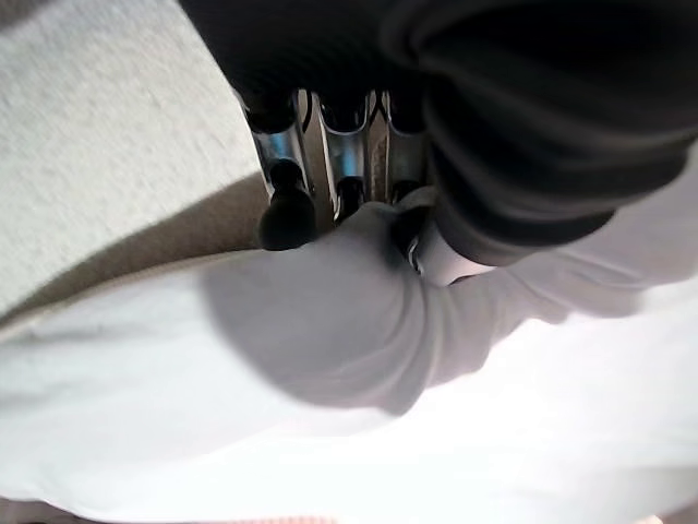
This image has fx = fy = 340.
Query: Please report the distance between the lens and pixel <197, 18>. Round it.
Result: approx. 4 inches
Query: Is pixel <472, 66> located more distant from the camera compared to pixel <230, 34>? Reply YES or NO.
Result: NO
Query: Range to pixel <660, 147>? Round it.
Result: approx. 3 inches
